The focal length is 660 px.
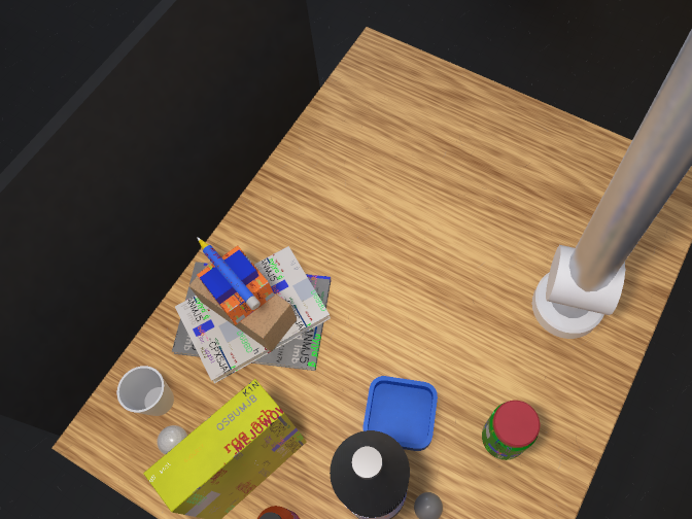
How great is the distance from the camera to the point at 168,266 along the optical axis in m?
1.353

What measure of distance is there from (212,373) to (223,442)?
23.5 centimetres

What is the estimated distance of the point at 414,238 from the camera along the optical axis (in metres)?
1.094

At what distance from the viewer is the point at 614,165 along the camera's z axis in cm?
112.5

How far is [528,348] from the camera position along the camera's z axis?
1.004 meters

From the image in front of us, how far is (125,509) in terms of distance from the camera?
1672mm

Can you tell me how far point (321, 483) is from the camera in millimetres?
946

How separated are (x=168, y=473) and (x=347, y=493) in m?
0.210

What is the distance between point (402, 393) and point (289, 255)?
0.919ft

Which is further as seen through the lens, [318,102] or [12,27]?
[12,27]

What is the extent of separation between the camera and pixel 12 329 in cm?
103.2

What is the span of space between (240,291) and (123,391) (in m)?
0.242

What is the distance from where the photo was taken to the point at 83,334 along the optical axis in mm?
1203

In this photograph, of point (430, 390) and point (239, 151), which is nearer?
point (430, 390)

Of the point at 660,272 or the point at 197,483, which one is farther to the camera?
the point at 660,272

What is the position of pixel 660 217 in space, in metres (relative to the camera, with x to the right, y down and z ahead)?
(0.527, -0.070, 1.079)

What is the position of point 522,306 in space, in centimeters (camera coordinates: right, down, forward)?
(28.0, 7.4, 103.2)
